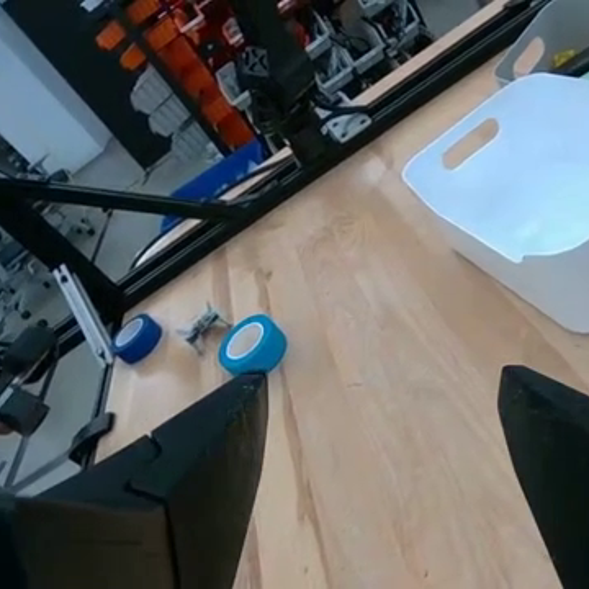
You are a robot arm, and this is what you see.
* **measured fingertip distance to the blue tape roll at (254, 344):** 15 in
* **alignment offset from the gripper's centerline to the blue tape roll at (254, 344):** left: 3 in; down: 6 in
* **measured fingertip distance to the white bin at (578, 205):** 14 in
